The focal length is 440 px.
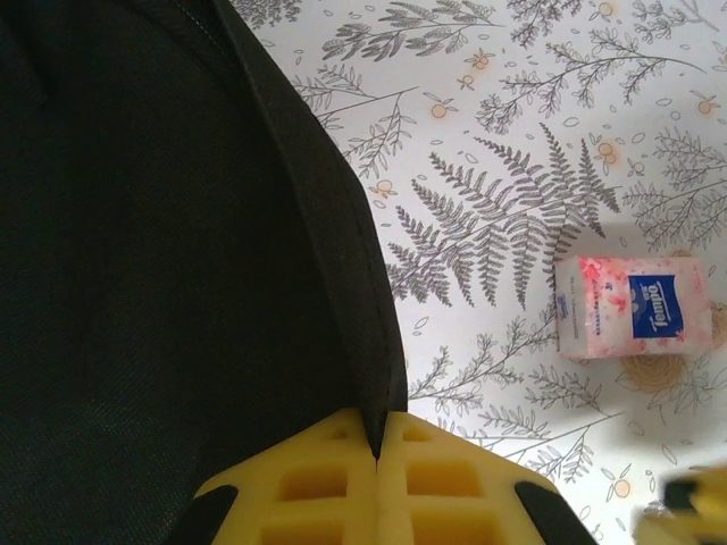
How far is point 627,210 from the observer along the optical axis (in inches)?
10.45

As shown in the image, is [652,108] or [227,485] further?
[652,108]

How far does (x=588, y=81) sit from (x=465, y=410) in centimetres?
21.4

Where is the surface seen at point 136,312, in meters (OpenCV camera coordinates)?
(-0.088, 0.015, 0.167)

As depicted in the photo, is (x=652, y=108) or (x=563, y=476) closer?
(x=563, y=476)

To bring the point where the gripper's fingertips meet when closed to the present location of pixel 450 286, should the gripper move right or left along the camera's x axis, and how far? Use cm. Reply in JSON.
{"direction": "right", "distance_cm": 4.4}

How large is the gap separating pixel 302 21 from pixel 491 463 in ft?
0.85

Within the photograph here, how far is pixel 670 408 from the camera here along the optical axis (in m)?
0.25

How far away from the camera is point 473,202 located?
9.94 inches

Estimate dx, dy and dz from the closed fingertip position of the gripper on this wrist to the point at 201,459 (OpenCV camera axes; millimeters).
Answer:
(-61, 32, 63)

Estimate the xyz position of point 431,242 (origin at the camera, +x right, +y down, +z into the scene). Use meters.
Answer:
(0.035, -0.017, 0.246)

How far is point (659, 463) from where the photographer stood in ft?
0.82

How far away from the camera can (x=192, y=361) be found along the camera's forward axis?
162 millimetres

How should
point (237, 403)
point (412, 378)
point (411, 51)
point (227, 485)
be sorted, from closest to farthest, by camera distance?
point (227, 485)
point (237, 403)
point (412, 378)
point (411, 51)

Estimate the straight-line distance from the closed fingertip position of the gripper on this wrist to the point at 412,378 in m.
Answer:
0.14

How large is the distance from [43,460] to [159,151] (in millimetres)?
121

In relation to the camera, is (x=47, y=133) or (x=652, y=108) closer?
(x=47, y=133)

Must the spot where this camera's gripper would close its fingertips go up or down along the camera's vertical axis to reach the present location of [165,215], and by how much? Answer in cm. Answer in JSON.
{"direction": "up", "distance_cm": 5.7}

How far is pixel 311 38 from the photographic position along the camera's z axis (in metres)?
0.25

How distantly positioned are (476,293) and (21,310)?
8.25 inches

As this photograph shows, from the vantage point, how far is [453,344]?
0.24 metres

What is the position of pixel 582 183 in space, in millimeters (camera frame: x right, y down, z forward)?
(129, -54, 264)

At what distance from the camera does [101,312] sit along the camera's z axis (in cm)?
17.0

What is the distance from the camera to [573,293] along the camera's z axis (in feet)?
0.77

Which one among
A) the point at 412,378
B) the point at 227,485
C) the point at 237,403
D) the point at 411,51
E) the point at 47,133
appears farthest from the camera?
the point at 411,51

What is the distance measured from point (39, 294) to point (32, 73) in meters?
0.10

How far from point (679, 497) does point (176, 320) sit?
0.24 metres
